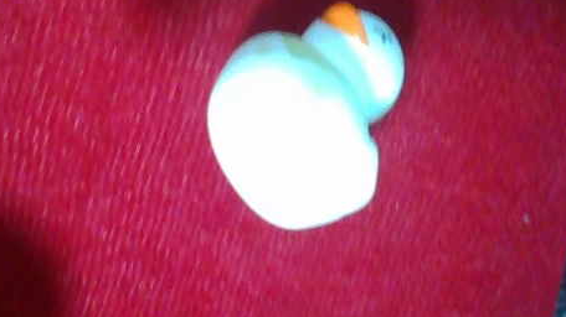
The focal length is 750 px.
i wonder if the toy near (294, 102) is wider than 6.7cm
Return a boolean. false
